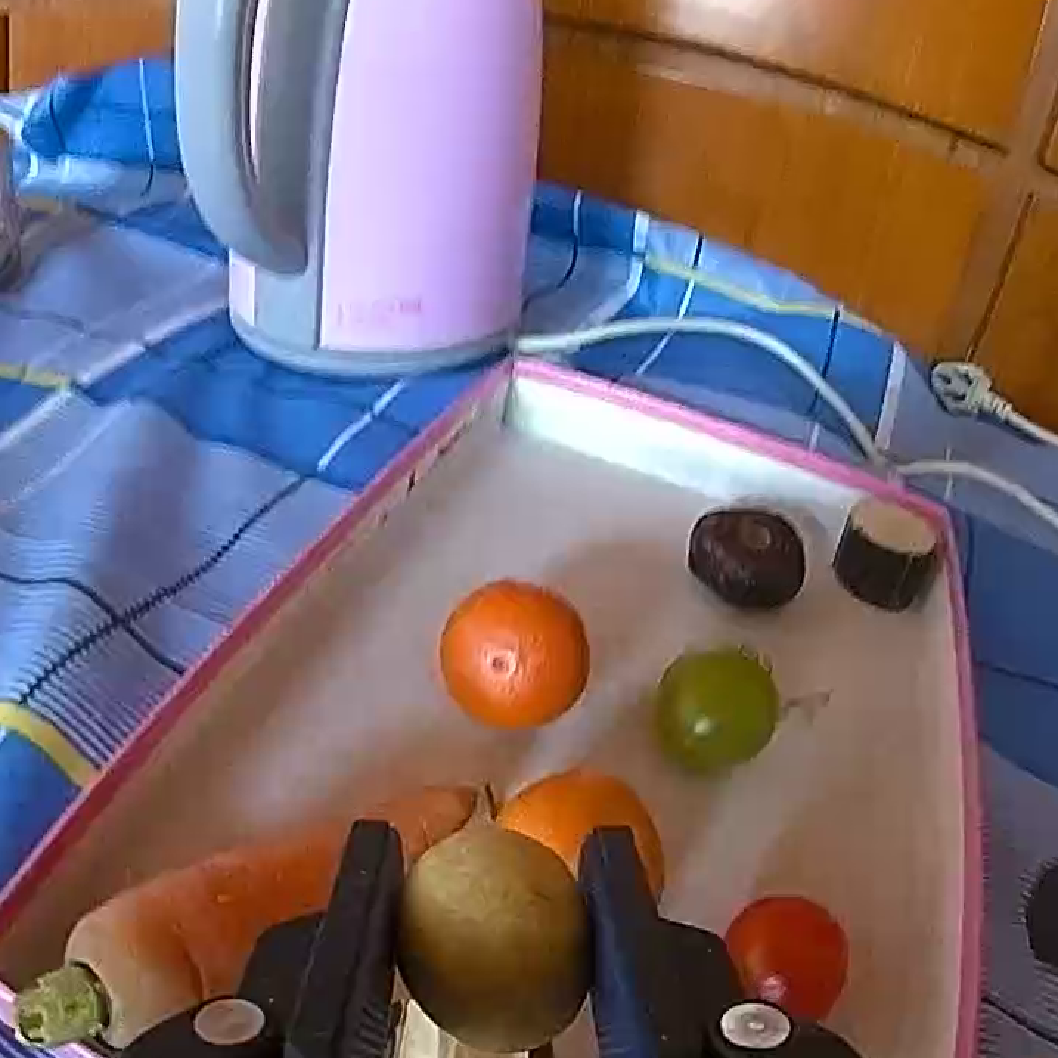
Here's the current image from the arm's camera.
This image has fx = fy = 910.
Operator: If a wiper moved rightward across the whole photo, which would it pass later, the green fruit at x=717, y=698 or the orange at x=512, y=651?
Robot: the green fruit
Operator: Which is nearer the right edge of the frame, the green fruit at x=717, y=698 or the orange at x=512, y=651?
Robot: the green fruit
